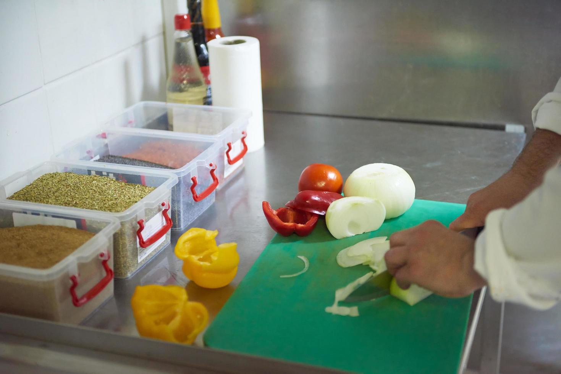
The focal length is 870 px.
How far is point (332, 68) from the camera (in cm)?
200.8
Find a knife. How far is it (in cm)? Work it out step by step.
Position in the image: (385, 279)
Edges: (344, 302), (481, 226)
Span in pixels = √((481 - 344)² + (302 - 226)²) = 157 px
True span ≈ 23.8 cm
Distance from the camera = focal length · true span / span in pixels = 870 · 23.8 / 157 = 131.9 cm
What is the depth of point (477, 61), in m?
1.90
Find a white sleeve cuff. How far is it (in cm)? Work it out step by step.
Position in the image: (505, 268)
Edges: (485, 220), (535, 308)
Span in pixels = √((535 - 485)² + (308 - 220)²) = 101 px
True span ≈ 13.3 cm
Distance from the camera = focal length · true span / span in pixels = 870 · 13.3 / 101 = 114.6 cm
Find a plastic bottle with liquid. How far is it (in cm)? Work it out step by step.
Position in the image: (185, 66)
Edges: (181, 14), (187, 102)
Span in pixels = √((187 - 181)² + (102 - 14)²) = 88 px
True span ≈ 18.3 cm
Distance from the camera = focal length · true span / span in pixels = 870 · 18.3 / 88 = 180.9 cm
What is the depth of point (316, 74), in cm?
202.5
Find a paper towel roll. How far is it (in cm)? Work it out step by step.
Position in the image: (238, 80)
Edges: (226, 36), (256, 150)
Span in pixels = √((256 - 226)² + (150 - 36)²) = 118 px
True span ≈ 23.9 cm
Distance from the camera = focal length · true span / span in pixels = 870 · 23.9 / 118 = 176.2 cm
